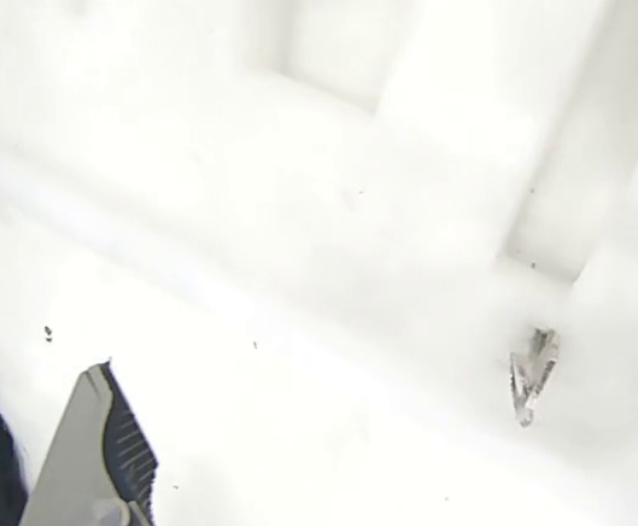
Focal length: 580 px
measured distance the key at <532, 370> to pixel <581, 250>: 3.9 centimeters
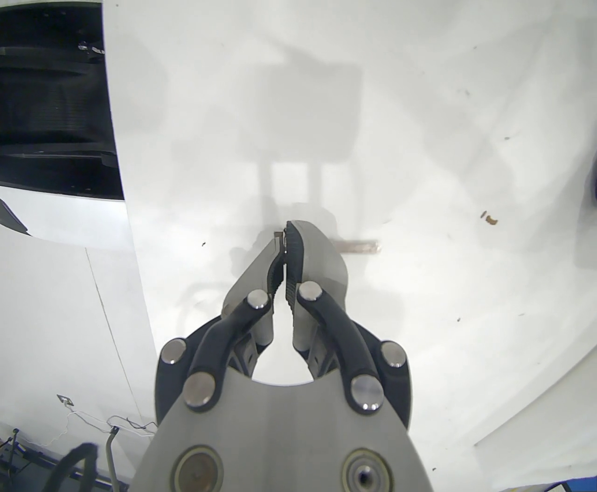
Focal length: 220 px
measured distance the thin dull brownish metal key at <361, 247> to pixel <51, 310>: 170.1 centimeters
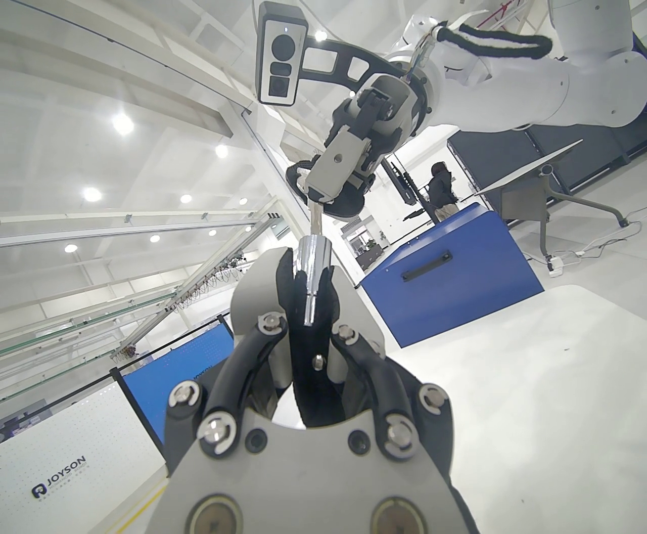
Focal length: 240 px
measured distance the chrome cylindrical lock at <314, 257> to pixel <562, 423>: 35.3 centimeters
